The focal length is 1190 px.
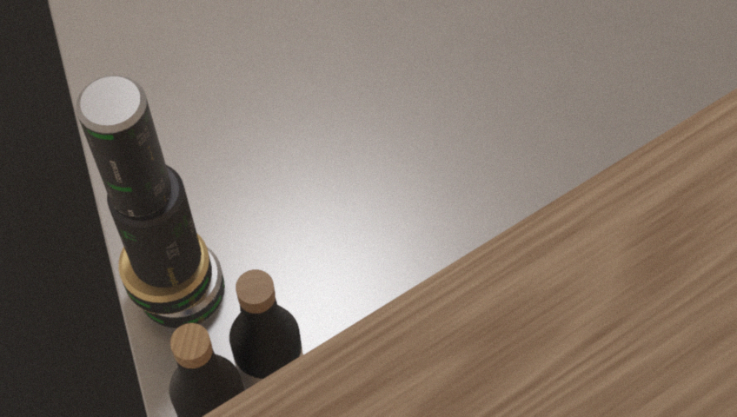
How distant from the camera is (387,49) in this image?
132.8 centimetres

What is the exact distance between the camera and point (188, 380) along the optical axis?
3.056 ft

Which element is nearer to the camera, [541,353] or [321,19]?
[541,353]

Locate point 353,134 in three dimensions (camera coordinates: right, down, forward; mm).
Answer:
(-16, -79, 1271)

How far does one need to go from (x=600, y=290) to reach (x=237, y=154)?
2.217 ft

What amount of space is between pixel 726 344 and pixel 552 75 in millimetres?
713

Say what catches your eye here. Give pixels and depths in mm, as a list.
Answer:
- bottle (200,373): 921 mm

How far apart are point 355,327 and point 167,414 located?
528mm

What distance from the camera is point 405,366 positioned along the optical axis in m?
0.625

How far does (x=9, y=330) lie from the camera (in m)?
2.063

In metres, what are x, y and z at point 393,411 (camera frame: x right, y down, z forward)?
(0.013, 0.104, 0.613)

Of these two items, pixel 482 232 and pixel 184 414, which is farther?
pixel 482 232

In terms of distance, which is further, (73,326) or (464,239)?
(73,326)

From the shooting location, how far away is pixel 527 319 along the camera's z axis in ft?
2.093

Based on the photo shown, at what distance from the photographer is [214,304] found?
1.151 m

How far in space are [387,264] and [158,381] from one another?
9.88 inches

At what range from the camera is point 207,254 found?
112.4cm

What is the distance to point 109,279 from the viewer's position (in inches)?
83.13
